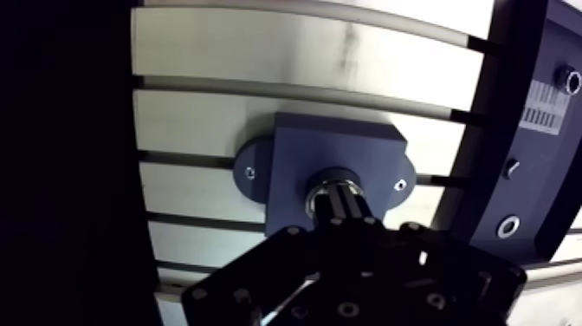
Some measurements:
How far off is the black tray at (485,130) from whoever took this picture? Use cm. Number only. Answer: 19.9
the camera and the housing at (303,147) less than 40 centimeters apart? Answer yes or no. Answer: Yes
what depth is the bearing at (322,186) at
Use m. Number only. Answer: 0.179
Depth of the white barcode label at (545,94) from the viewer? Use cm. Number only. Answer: 17.8
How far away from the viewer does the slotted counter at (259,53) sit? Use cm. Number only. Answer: 17.6
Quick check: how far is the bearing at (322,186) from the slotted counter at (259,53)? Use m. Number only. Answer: 0.081
